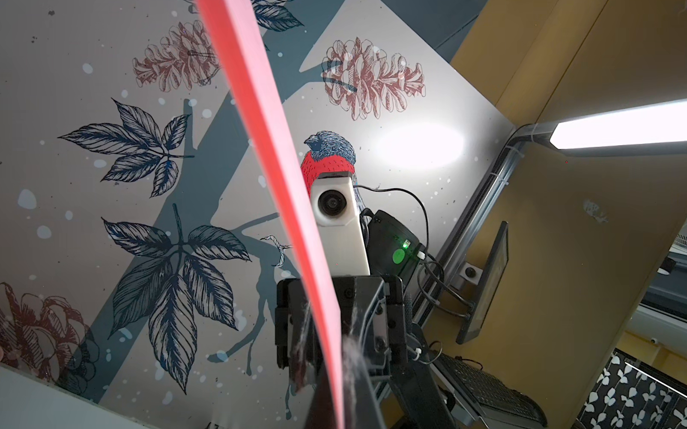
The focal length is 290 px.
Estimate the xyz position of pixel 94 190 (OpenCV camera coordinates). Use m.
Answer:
(-0.472, -0.044, 0.537)

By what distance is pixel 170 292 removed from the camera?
23.51 inches

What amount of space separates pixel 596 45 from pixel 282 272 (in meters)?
1.07

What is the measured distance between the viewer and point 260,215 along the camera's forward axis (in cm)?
61.4

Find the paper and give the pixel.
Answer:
(269,124)

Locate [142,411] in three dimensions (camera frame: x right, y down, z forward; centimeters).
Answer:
(-41.9, 38.3, 61.9)

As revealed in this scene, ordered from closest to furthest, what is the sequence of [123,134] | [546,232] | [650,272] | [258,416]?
[123,134], [258,416], [546,232], [650,272]

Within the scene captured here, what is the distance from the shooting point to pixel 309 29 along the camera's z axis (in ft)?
1.89

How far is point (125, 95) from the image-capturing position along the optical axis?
1.718 feet

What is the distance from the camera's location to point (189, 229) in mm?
587

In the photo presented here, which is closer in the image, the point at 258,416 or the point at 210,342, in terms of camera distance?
the point at 210,342

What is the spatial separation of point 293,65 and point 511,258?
751 mm

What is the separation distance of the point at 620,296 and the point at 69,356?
144.4cm

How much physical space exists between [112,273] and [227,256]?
0.702ft

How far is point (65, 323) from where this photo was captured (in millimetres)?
561

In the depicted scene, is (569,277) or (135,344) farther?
(569,277)

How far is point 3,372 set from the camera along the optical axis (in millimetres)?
491

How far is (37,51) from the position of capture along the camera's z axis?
484mm
